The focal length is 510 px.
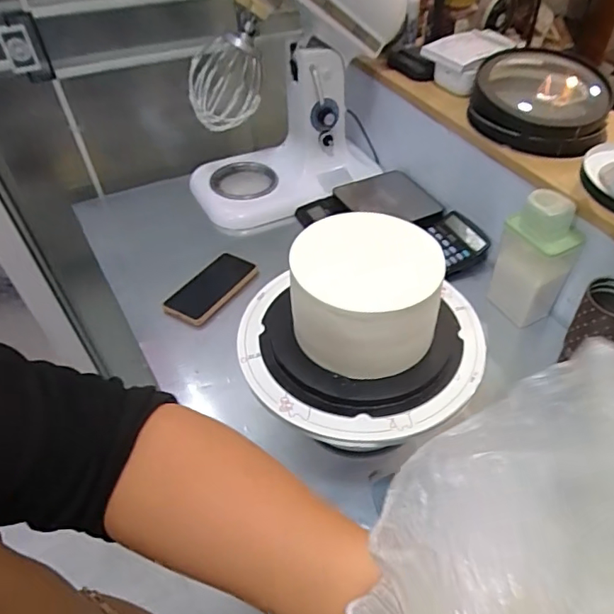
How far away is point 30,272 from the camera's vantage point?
4.053 feet

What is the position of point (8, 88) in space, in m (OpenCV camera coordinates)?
(-0.659, -0.483, 1.286)

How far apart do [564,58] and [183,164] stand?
1.015 metres

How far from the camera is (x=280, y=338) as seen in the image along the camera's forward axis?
602 mm

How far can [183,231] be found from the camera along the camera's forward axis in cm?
113.5

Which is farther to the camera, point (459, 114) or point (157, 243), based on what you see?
point (157, 243)

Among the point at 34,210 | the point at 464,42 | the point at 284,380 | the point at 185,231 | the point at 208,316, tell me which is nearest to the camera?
the point at 284,380

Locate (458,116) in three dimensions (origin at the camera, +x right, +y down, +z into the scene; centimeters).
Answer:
(26.9, -33.3, 89.6)

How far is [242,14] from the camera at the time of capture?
96.8cm

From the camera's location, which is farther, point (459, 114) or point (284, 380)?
point (459, 114)

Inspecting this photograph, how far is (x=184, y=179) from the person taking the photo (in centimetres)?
115.6

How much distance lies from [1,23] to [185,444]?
99.7 cm

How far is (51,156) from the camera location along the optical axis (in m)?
1.422

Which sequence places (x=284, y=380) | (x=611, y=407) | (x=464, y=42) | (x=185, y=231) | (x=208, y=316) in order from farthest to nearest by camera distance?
(x=185, y=231) > (x=464, y=42) > (x=208, y=316) > (x=284, y=380) > (x=611, y=407)

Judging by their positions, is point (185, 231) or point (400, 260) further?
point (185, 231)

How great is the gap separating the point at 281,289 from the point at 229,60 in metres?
0.523

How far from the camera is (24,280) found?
4.125ft

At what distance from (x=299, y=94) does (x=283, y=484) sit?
909mm

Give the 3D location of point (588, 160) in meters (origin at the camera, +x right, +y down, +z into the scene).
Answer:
(0.394, -0.204, 0.682)

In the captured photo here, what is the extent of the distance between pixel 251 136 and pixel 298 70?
12.75 inches

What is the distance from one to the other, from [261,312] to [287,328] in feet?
0.143

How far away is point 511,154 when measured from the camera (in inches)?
32.25

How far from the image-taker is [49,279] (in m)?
1.274
